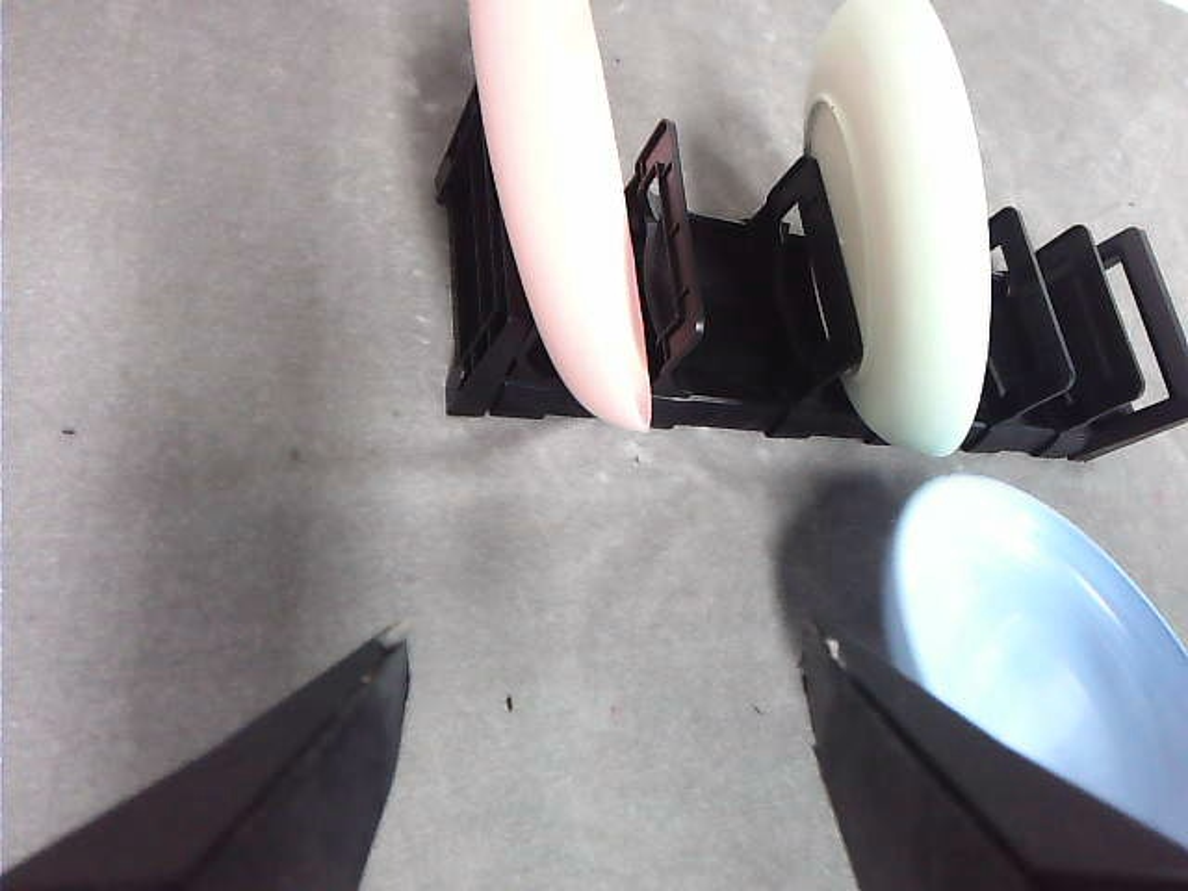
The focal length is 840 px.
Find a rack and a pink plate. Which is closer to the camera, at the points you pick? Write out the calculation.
Rack: pixel (743, 353), depth ≈ 41.7 cm
Pink plate: pixel (557, 186), depth ≈ 24.3 cm
Depths: 24.3 < 41.7
Answer: pink plate
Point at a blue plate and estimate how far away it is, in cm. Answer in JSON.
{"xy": [1031, 650], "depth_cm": 38.2}
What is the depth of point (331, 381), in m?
0.335
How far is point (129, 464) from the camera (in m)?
0.293
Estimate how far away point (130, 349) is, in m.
0.308
